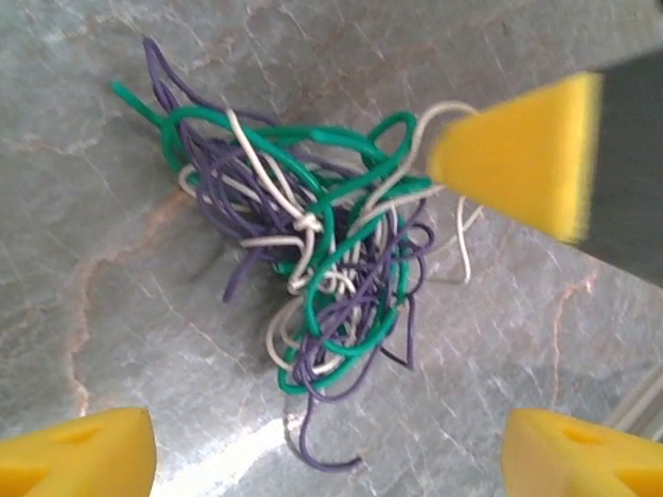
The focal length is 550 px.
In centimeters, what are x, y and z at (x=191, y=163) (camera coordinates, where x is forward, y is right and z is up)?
(16.8, -4.3, 2.6)

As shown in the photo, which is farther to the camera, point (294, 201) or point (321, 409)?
point (321, 409)

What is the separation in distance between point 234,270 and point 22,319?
6.3 centimetres

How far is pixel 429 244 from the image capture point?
22.4 cm

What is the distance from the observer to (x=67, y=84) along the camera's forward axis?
0.151m

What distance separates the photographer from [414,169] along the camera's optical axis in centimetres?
23.8

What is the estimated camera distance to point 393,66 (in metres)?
0.236

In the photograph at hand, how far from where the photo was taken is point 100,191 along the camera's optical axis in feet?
0.507

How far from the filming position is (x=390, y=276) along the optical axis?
197 millimetres

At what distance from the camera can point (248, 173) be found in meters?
0.166

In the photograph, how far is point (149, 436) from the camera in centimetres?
9.4

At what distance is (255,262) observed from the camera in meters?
0.182

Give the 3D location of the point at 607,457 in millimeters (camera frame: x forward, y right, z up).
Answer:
(74, 37, -28)

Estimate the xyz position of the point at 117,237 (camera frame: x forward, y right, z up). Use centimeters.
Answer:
(15.7, -6.2, 0.3)

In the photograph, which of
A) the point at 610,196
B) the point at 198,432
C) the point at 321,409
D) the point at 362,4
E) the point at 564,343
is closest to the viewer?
the point at 610,196

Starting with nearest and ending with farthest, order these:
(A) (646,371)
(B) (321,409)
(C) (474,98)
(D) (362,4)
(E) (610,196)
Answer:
(E) (610,196), (B) (321,409), (D) (362,4), (C) (474,98), (A) (646,371)

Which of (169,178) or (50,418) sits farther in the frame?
(169,178)

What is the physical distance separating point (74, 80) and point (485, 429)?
217mm

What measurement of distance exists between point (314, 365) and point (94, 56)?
11.9 cm

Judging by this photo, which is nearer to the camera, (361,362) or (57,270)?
(57,270)

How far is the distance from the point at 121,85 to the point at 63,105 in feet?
0.058

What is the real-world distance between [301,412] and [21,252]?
103 mm

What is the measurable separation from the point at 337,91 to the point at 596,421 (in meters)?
0.239
